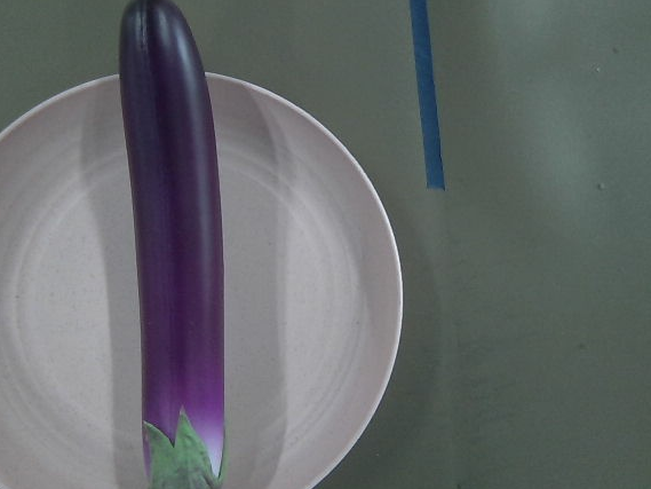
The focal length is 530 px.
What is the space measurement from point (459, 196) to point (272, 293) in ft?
0.39

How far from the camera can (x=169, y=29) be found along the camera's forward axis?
23.2cm

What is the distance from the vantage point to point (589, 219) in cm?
31.1

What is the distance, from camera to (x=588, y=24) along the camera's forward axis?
0.32 m

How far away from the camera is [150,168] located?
23.6 cm

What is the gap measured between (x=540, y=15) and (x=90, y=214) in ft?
0.94

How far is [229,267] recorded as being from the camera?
0.28 metres

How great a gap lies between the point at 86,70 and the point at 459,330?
25.2cm

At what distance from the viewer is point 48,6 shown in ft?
0.97

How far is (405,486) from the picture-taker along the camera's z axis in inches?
11.26

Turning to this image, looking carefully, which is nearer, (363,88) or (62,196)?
(62,196)

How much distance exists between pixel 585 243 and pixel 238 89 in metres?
0.21

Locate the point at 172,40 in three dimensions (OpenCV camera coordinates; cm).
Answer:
(-6.7, -8.9, 23.3)

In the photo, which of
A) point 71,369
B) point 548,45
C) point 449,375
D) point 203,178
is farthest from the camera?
point 548,45

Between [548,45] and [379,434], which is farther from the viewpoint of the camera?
[548,45]

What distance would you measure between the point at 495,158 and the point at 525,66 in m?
0.06

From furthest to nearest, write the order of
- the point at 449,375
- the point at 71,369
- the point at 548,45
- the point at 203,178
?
the point at 548,45 → the point at 449,375 → the point at 71,369 → the point at 203,178

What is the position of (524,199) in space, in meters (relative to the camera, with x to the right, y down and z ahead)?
(0.115, -0.026, 0.308)

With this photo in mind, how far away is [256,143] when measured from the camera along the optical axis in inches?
11.31

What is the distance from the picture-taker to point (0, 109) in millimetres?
286

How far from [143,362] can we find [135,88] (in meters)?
0.12

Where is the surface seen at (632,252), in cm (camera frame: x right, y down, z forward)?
(17.9, 0.5, 31.1)

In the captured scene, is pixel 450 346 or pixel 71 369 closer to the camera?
pixel 71 369
